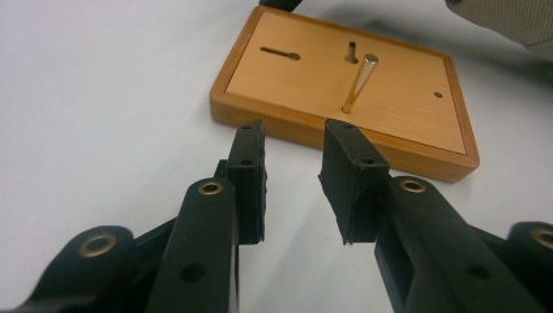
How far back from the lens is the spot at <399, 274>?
The picture puts the spot at <399, 274> at a depth of 6.8 cm.
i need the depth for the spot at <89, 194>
Measured from the camera, the spot at <89, 194> is 14.6 cm away.
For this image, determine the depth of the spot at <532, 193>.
The spot at <532, 193> has a depth from the camera of 19.5 cm.
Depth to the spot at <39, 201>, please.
The scene depth at the spot at <39, 201> is 14.0 cm.
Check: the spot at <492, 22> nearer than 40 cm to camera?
Yep
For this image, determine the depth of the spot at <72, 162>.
The spot at <72, 162> is at a depth of 15.5 cm.
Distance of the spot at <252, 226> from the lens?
The camera sees the spot at <252, 226> at a depth of 8.5 cm.
